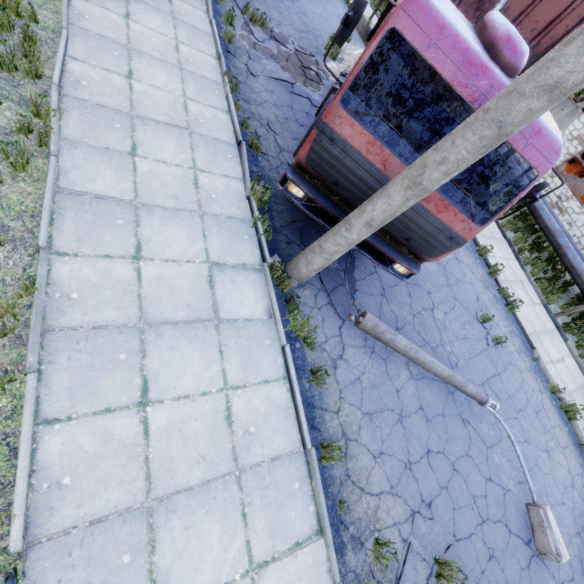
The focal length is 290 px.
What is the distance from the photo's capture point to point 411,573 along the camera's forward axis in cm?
418

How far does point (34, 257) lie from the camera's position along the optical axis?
355 centimetres

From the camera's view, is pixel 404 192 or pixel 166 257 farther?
pixel 166 257

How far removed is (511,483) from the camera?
611 centimetres

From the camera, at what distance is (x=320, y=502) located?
3867mm

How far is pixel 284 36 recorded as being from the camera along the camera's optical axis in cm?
1002

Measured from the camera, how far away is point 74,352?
335 centimetres

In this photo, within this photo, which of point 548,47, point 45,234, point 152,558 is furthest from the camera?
point 548,47

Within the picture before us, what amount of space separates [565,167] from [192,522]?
83.6 ft

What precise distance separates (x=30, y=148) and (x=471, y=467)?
30.0 feet

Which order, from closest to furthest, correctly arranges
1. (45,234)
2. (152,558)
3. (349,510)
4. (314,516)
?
1. (152,558)
2. (45,234)
3. (314,516)
4. (349,510)

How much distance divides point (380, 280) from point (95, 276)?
5.53 m

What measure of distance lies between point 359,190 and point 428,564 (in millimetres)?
5709

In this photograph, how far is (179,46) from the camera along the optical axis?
22.4 feet

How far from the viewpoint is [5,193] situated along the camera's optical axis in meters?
3.69

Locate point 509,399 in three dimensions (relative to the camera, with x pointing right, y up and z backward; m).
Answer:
(5.53, -2.73, -7.42)

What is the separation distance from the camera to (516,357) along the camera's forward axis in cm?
856

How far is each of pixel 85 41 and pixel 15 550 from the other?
300 inches

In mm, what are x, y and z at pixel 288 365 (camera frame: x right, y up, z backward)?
(-50, -1142, -4539)

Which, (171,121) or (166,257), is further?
(171,121)

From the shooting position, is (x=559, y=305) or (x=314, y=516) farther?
(x=559, y=305)

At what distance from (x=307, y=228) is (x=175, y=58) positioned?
490cm

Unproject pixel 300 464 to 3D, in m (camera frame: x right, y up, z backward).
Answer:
(0.12, -2.42, -4.09)
